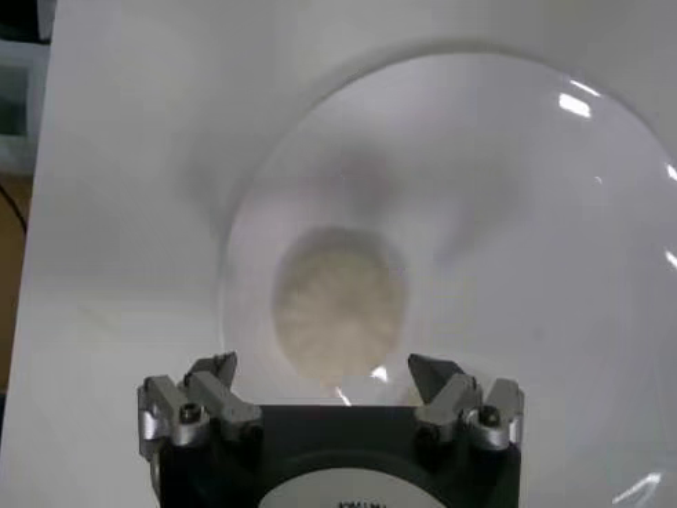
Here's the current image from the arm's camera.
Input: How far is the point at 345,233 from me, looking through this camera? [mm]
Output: 298 mm
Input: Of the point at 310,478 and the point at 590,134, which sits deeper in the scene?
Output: the point at 590,134
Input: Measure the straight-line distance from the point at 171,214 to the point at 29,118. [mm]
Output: 717 mm
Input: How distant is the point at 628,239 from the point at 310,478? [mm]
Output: 283 mm
